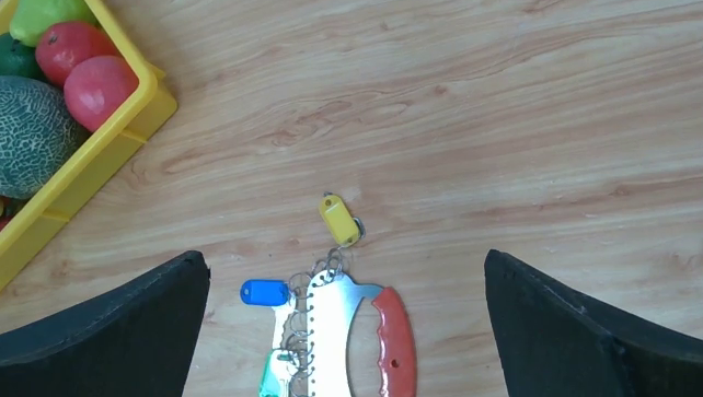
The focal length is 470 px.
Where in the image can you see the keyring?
[341,382]

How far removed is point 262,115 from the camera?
1.493ft

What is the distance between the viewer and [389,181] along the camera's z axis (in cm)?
40.2

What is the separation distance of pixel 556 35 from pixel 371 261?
0.237m

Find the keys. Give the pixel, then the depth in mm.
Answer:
[266,292], 415 mm

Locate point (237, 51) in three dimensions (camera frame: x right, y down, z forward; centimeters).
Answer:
(-11.7, -15.0, 47.9)

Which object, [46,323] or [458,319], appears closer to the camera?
[46,323]

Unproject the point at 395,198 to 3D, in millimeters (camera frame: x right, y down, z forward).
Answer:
(37, 0, 397)

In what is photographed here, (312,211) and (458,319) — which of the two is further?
(312,211)

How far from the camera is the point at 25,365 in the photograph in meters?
0.065

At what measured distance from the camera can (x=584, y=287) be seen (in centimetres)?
34.0

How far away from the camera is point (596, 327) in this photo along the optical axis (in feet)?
0.270

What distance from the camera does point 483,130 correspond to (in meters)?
0.384

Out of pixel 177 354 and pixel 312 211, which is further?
pixel 312 211

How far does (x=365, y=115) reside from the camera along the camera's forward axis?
420 millimetres

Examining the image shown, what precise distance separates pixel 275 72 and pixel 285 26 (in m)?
0.048

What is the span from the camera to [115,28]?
45.5cm

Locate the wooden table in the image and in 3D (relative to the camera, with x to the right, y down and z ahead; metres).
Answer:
(598, 108), at (0.188, -0.068, 0.359)

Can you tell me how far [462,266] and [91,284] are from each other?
381mm

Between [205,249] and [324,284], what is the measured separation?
0.426ft
